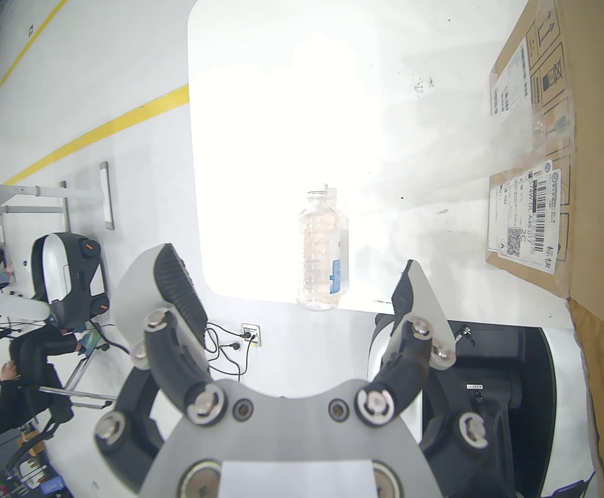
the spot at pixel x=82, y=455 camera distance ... 223.5 centimetres
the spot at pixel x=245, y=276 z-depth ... 42.9 centimetres
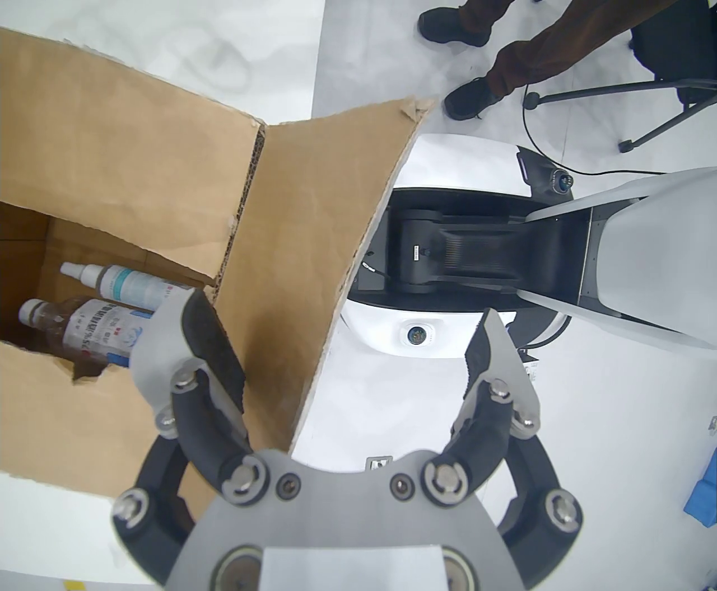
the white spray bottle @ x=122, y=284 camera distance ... 27.8 centimetres
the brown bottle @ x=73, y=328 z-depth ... 25.2 centimetres
